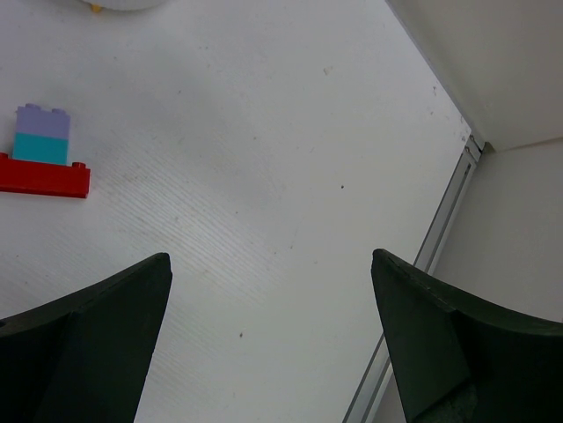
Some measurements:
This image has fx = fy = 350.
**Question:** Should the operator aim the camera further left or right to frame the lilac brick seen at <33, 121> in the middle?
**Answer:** left

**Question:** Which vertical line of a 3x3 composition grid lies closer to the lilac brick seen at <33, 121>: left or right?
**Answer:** left

